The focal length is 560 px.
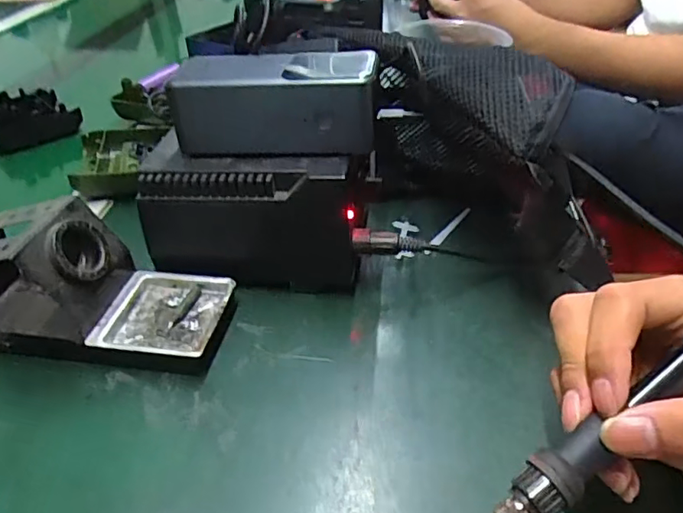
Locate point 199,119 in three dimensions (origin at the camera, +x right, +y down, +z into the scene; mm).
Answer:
(-87, -84, 343)

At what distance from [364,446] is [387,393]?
0.137ft

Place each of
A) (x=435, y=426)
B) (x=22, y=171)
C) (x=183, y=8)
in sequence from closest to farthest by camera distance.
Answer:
1. (x=435, y=426)
2. (x=22, y=171)
3. (x=183, y=8)

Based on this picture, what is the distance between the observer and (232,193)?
1.135ft

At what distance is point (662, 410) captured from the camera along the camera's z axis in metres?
0.210

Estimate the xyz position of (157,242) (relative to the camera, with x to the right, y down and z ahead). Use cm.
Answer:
(-12.5, -1.0, 38.0)

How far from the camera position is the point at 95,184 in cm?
47.5

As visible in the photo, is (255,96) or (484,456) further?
(255,96)

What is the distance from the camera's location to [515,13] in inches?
28.76

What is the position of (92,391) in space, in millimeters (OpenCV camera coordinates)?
(-143, 78, 322)

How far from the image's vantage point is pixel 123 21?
4.271 feet

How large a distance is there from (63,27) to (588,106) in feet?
3.622

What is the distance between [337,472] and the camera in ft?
0.911

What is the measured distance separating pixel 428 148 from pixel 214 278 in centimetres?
21.9

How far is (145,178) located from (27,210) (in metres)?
0.076

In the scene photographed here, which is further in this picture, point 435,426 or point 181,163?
point 181,163

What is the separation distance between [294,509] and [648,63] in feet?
2.341

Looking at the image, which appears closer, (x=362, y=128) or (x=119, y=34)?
(x=362, y=128)

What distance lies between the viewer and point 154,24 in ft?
4.430

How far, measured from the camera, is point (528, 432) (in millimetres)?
295

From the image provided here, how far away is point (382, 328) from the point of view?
0.363 m

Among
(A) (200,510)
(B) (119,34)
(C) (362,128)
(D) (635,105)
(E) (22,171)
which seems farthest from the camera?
(B) (119,34)

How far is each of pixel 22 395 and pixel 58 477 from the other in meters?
0.065
